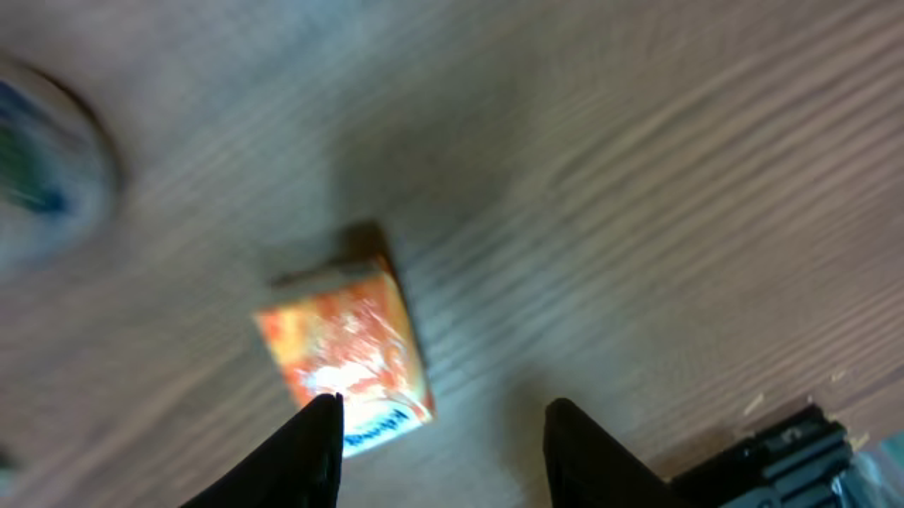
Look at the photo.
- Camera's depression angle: 68 degrees
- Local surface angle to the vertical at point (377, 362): 85 degrees
